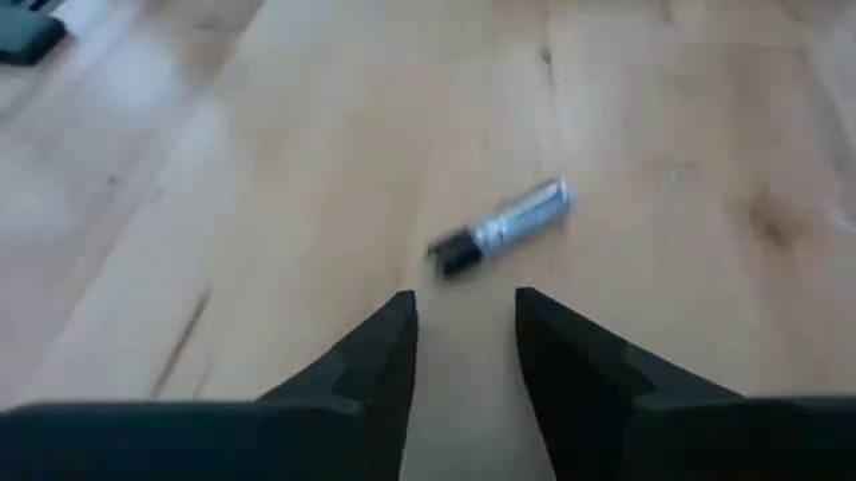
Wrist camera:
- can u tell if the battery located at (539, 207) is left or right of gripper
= right
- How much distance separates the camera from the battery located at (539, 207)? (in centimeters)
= 11.6
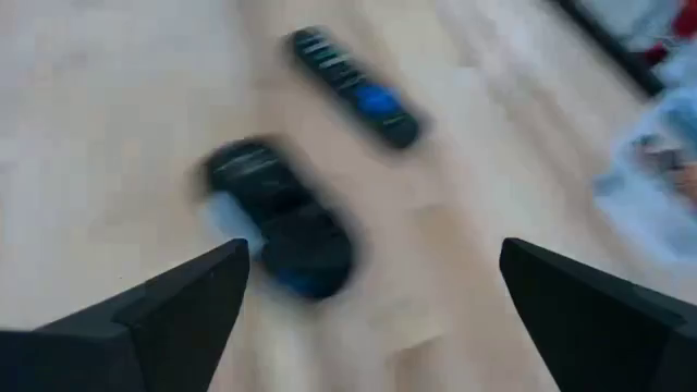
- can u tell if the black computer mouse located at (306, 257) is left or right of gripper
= left
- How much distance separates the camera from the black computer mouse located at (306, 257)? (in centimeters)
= 18.8
